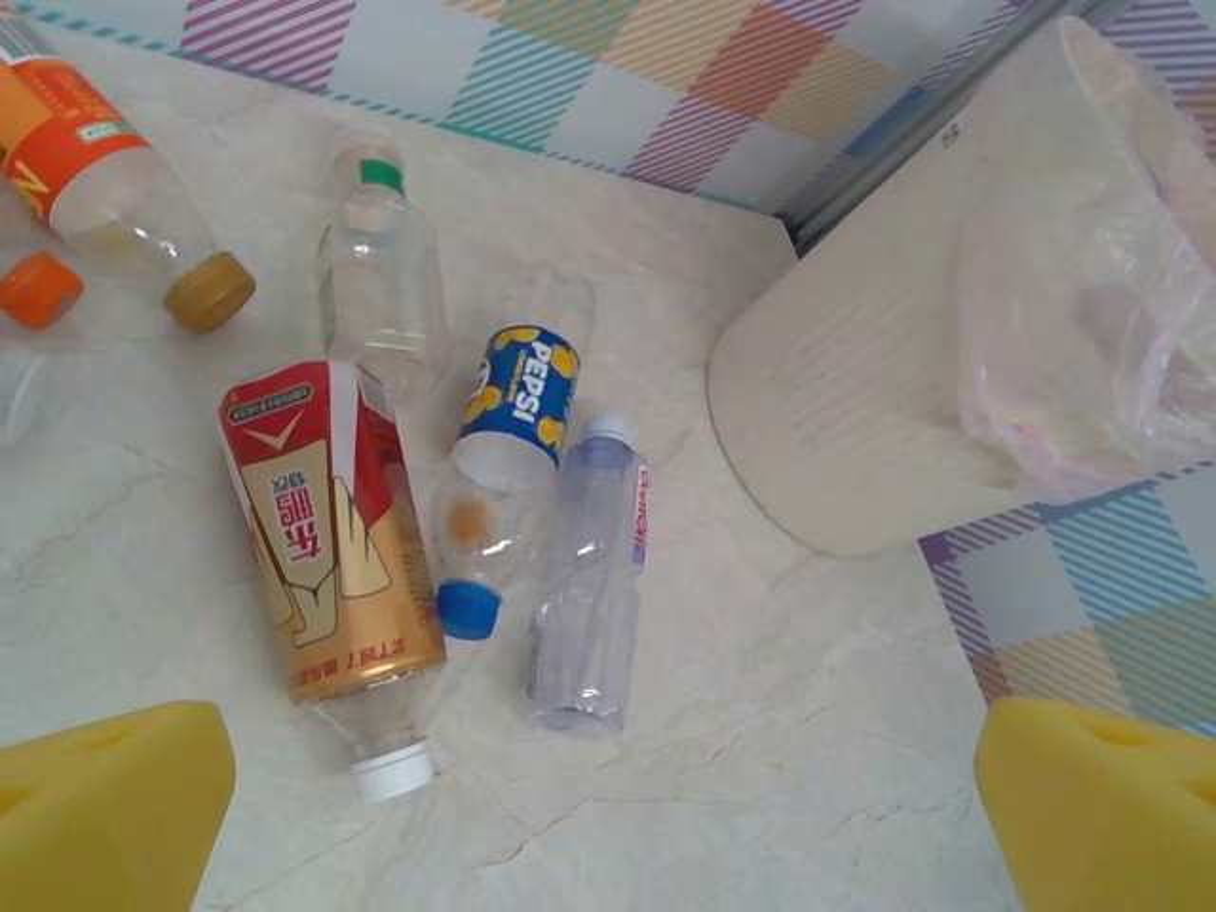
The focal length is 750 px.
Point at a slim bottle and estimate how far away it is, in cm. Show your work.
Location: (377, 255)
Edges: (317, 271), (438, 256)
Size in pixels = sqrt((438 - 317)^2 + (271 - 256)^2) = 122 px
Physical size ≈ 6.3 cm
Depth = focal length * physical size / size in pixels = 750 * 6.3 / 122 = 38.7 cm
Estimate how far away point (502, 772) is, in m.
0.36
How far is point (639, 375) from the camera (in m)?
0.54
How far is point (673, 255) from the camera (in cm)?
63.4
